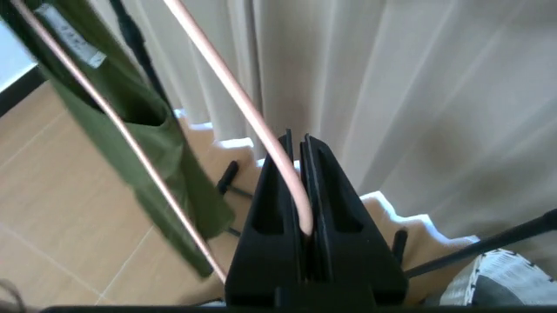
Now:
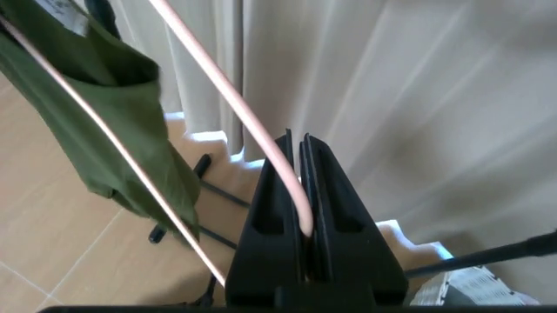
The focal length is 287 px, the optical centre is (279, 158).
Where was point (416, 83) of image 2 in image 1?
[425, 73]
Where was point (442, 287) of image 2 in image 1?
[472, 275]
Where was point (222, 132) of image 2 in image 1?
[248, 139]
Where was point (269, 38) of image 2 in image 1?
[281, 46]
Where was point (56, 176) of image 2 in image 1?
[102, 188]
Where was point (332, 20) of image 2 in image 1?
[337, 23]
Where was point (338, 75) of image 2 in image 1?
[349, 73]
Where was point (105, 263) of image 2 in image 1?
[148, 266]
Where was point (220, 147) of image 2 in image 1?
[247, 153]
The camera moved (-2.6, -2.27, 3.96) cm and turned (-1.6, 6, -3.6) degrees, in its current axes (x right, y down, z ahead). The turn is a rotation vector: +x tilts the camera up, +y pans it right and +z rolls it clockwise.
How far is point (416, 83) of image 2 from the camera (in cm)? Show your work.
Same point in image 1: (425, 73)
Lens distortion: small
Without the rotation = (425, 73) rotated by (1.6, -6, 3.6) degrees = (395, 76)
Disparity in x = 395 - 416 = -21 px
Pixels from centre = 395 - 279 = 116 px
Depth = (focal length * move right - pixels from centre * move ahead) / disparity = (287 * (-2.6) - 116 * 3.96) / (-21) = (-746.2 - 459.36) / (-21) = -1205.56 / (-21) = 57.4 cm
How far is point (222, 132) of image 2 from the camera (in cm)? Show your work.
Same point in image 1: (248, 139)
Lens distortion: small
Without the rotation = (248, 139) rotated by (1.6, -6, 3.6) degrees = (219, 128)
Disparity in y = 128 - 132 = -4 px, too small to triangulate
Depth: about 119.0 cm
